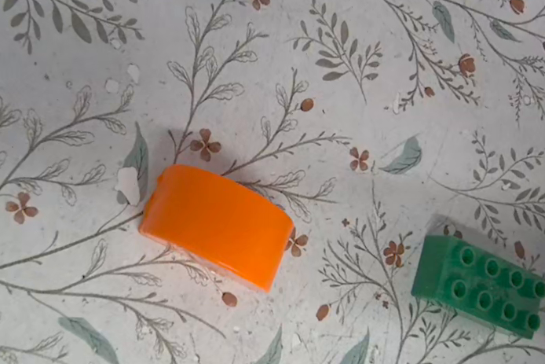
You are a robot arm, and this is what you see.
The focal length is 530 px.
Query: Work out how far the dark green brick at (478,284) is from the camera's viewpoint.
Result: 10.4 in
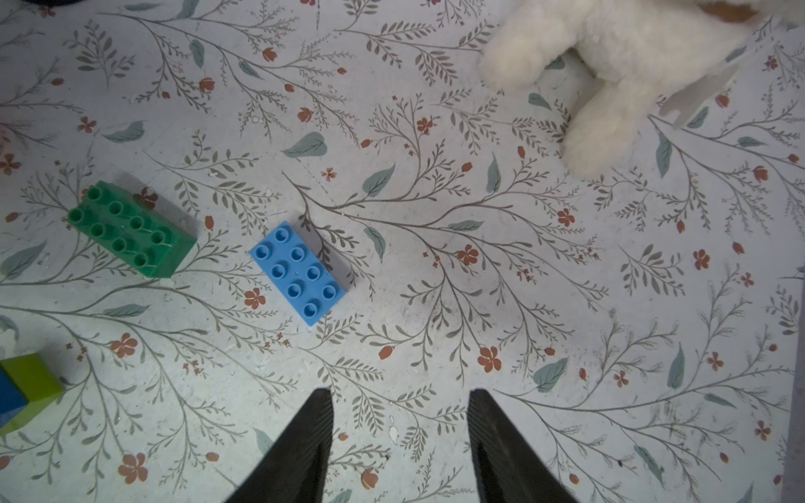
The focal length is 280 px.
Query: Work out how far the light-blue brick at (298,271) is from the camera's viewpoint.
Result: 7.6 in
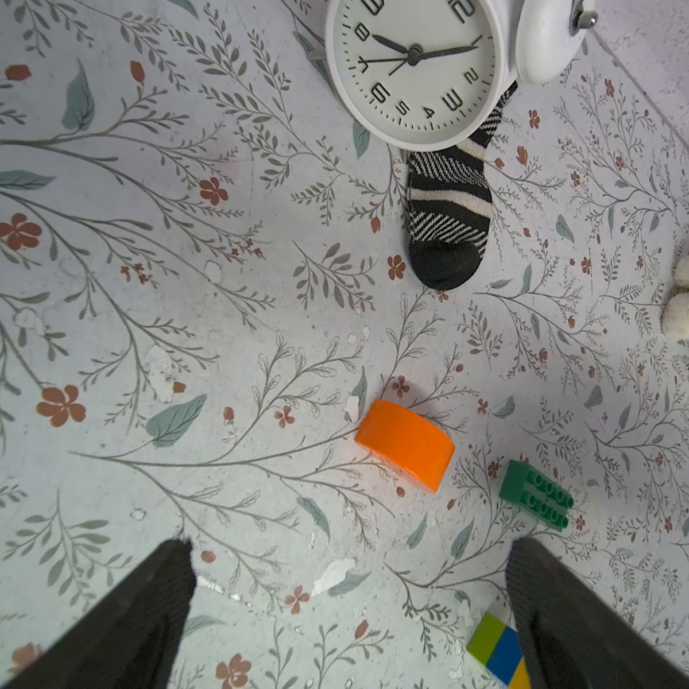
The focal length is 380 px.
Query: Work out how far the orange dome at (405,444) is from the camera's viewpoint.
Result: 9.2 in
